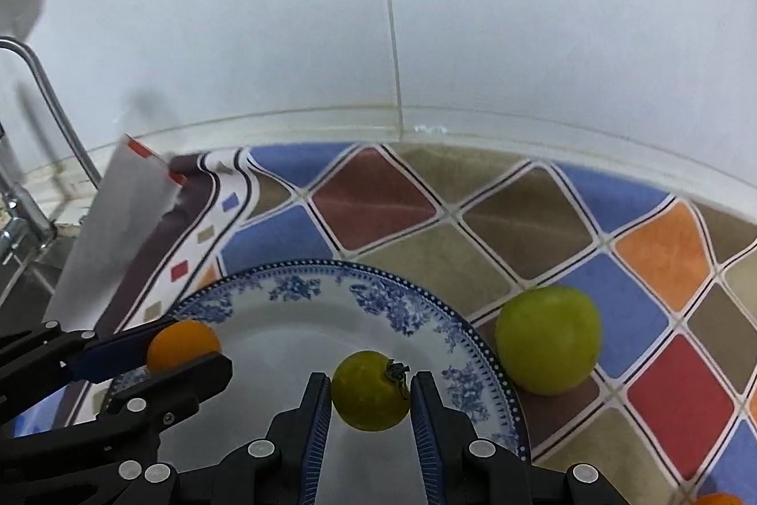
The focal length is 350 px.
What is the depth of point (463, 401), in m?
0.143
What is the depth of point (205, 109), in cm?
24.7
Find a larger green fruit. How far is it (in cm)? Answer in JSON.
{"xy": [547, 339], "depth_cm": 12.5}
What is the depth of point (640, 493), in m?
0.106
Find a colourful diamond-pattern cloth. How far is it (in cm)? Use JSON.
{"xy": [651, 306], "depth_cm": 16.5}
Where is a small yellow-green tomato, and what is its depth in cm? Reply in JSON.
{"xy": [370, 390], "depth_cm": 11.3}
